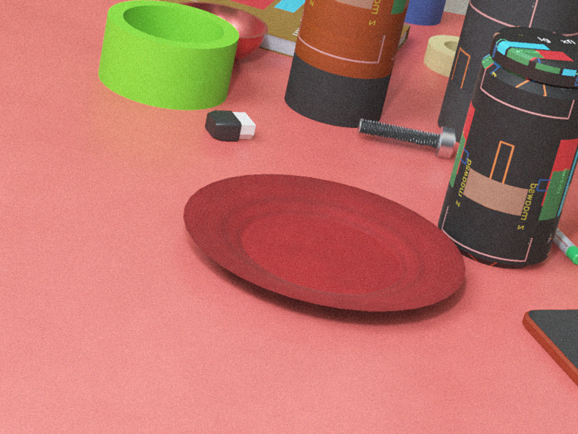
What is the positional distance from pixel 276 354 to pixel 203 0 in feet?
1.81

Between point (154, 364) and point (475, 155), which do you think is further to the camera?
point (475, 155)

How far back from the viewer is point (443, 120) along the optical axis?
1169 mm

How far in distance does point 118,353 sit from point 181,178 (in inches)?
9.15

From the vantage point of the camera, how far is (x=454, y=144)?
110.6 centimetres

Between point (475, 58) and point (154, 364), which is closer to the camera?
point (154, 364)

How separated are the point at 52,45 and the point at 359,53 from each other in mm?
240

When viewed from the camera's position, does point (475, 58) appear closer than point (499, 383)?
No

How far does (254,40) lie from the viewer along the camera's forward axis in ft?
3.89

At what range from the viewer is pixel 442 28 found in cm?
141.4

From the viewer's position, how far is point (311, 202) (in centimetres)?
97.7

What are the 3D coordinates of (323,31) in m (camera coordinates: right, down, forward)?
(0.025, -0.136, 1.109)

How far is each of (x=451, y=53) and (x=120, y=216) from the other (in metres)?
0.46

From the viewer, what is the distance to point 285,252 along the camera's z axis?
0.92 m

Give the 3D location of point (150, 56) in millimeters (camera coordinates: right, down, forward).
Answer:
(-99, -114, 1081)

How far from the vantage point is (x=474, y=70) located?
1132 millimetres

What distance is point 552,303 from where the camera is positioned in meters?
0.94
